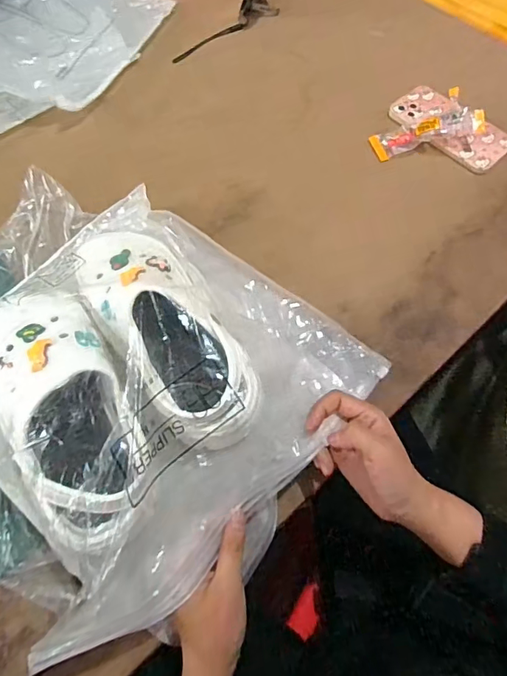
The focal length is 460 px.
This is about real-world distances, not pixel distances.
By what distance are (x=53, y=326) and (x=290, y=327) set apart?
231 mm

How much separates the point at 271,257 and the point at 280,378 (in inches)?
6.41

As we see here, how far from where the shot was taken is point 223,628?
0.379m

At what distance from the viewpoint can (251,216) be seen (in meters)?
0.563

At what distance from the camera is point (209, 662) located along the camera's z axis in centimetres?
37.9

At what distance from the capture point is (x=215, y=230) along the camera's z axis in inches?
21.69

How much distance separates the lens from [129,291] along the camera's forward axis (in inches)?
16.00

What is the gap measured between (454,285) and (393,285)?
0.068 meters

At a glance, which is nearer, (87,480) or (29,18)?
(87,480)

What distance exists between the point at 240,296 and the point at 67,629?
308mm

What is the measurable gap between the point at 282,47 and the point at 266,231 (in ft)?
1.140

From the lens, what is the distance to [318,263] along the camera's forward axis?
0.543 metres

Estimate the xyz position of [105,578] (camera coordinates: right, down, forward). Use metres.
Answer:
(-0.097, 0.153, 0.335)

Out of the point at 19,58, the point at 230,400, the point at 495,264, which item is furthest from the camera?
the point at 19,58

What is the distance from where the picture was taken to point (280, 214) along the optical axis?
1.850 ft

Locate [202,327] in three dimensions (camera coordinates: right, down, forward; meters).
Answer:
(-0.044, -0.013, 0.408)

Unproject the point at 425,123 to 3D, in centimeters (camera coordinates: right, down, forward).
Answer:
(22.4, -28.2, 55.4)

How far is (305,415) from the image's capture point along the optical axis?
0.431 metres

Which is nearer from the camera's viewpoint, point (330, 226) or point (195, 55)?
point (330, 226)

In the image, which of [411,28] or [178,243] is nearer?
[178,243]

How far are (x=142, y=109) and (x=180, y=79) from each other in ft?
0.276

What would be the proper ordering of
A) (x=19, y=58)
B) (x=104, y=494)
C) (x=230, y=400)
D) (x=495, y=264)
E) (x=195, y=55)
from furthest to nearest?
(x=195, y=55) → (x=19, y=58) → (x=495, y=264) → (x=230, y=400) → (x=104, y=494)

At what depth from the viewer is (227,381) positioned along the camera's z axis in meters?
0.396
